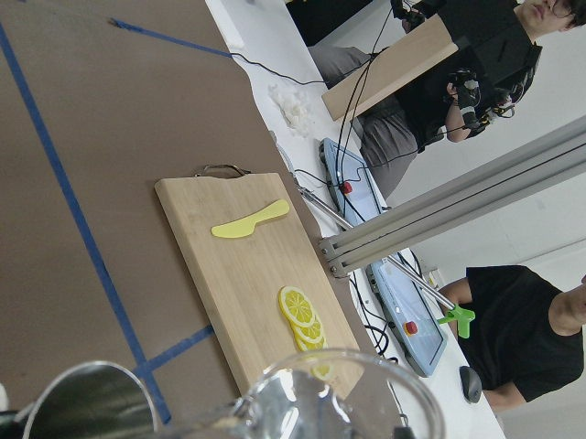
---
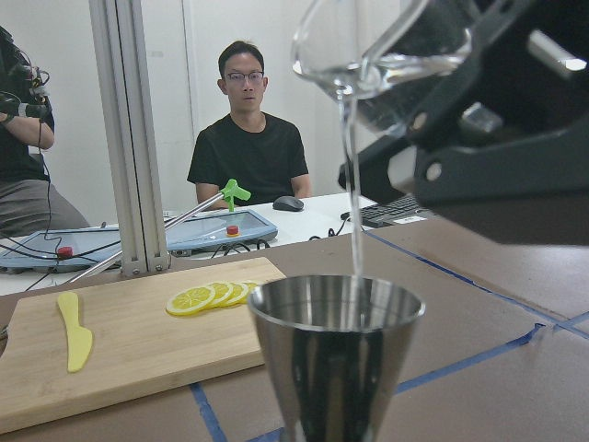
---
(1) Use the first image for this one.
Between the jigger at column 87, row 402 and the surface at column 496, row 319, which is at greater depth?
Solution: surface at column 496, row 319
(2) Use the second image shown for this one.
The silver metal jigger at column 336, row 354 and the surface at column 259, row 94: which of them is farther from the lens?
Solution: surface at column 259, row 94
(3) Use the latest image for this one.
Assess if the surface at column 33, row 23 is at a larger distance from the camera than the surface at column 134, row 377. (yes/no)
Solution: yes
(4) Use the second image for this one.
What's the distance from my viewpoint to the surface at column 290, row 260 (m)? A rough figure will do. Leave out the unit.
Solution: 0.69
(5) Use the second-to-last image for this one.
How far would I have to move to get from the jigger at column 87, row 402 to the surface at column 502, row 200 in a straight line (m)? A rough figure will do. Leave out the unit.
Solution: 0.53
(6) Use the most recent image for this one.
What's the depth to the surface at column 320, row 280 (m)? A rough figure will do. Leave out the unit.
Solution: 0.16
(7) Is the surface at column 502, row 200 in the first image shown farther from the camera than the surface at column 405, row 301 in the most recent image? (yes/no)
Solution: yes
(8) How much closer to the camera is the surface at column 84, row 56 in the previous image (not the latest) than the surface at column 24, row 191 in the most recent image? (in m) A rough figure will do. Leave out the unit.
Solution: 0.91
